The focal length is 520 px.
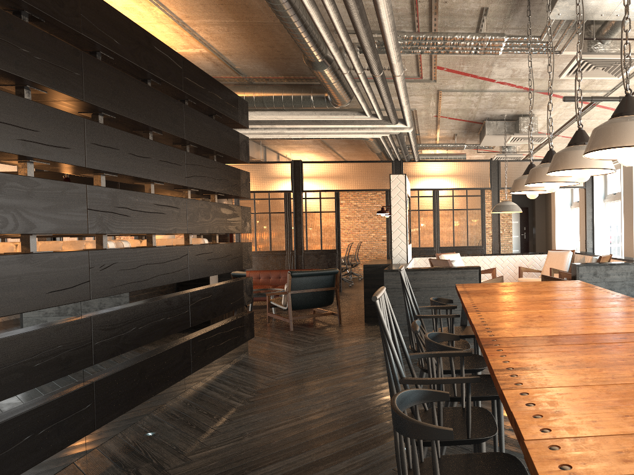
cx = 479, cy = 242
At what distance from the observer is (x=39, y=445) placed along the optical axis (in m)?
2.60

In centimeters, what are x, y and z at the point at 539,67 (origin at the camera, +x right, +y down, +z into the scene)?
(66, -198, 580)

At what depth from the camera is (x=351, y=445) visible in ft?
10.1

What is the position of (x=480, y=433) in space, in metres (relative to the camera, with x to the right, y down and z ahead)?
(0.00, 0.75, 2.03)

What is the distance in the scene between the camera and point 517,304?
10.8ft

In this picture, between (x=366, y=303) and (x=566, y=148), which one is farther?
(x=366, y=303)

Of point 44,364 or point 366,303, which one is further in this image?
point 366,303

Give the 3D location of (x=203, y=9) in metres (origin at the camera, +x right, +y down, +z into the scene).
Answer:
(-2.24, -1.88, 4.15)

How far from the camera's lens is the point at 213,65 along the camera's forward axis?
550cm

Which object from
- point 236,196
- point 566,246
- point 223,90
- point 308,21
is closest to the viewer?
point 308,21

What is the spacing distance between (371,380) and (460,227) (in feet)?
23.9

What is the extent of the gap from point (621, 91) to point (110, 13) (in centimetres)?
560

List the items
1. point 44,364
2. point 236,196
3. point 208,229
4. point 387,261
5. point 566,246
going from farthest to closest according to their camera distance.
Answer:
point 566,246
point 387,261
point 236,196
point 208,229
point 44,364

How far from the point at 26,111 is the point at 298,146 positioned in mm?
8280

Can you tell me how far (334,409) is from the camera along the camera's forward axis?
12.2 feet

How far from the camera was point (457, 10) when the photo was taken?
14.0ft

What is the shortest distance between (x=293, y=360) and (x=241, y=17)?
126 inches

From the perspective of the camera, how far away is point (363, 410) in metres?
3.68

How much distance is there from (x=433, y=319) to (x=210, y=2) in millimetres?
3040

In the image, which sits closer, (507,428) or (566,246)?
(507,428)

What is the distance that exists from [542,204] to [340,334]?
1155 centimetres

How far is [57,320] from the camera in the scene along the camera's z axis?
9.26 ft

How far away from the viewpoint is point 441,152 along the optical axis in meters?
11.8
